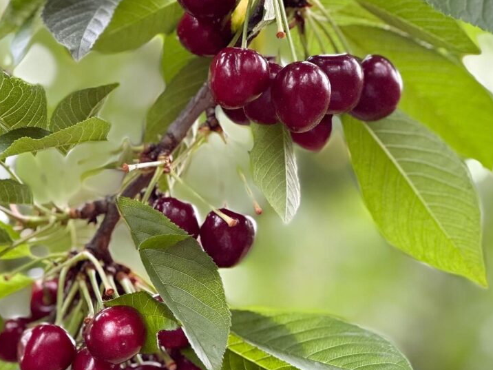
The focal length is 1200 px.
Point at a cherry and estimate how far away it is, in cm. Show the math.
Position in the image: (300, 96)
Opposite edges: (299, 131), (301, 63)
Span in pixels = √((301 - 299)² + (131 - 63)²) = 68 px
True span ≈ 2.3 cm
Depth = focal length · true span / span in pixels = 1200 · 2.3 / 68 = 40.6 cm
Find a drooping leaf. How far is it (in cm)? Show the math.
Position in the image: (418, 193)
Opposite edges: (351, 117), (484, 284)
Span in pixels = √((484 - 351)² + (284 - 117)²) = 213 px
True span ≈ 8.4 cm
Depth = focal length · true span / span in pixels = 1200 · 8.4 / 213 = 47.3 cm
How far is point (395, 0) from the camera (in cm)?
45.8
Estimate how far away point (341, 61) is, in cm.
41.1
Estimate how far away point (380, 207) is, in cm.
47.9
